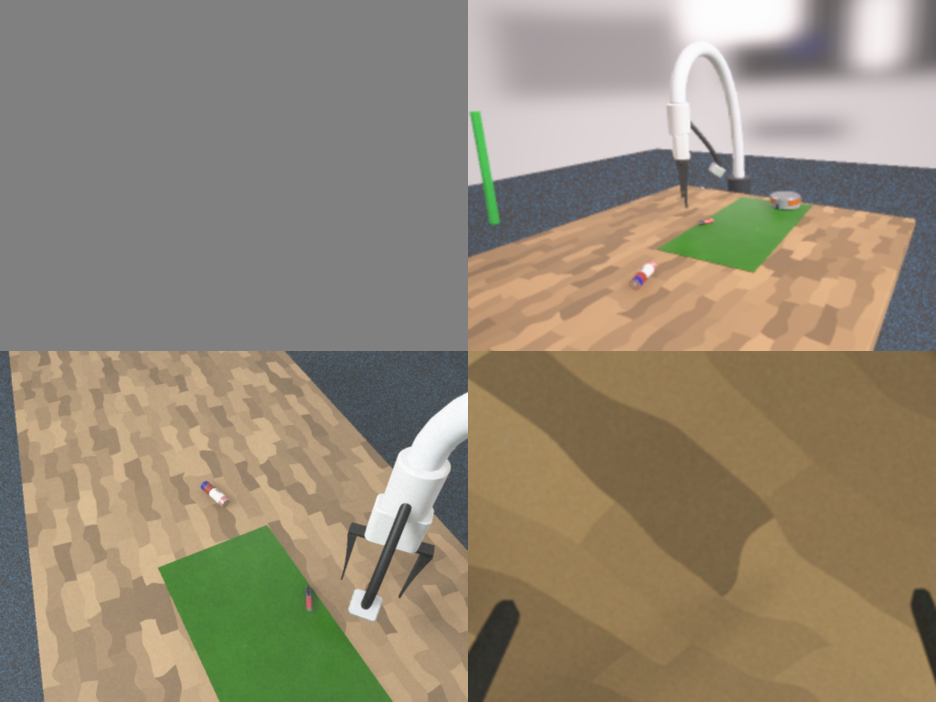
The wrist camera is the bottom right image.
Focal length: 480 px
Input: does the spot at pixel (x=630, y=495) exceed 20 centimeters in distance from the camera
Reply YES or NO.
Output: NO
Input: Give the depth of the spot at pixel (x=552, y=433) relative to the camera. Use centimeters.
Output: That's 13.3 centimeters.
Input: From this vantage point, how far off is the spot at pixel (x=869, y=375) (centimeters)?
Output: Looks like 11.2 centimeters.
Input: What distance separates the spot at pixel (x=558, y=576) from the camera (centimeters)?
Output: Looks like 16.7 centimeters.
